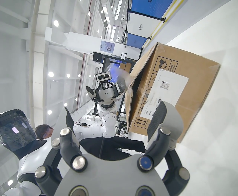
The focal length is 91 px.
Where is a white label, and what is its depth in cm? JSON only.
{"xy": [167, 93], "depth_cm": 22.4}
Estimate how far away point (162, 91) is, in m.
0.224
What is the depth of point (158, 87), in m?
0.222
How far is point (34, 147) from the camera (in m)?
0.430
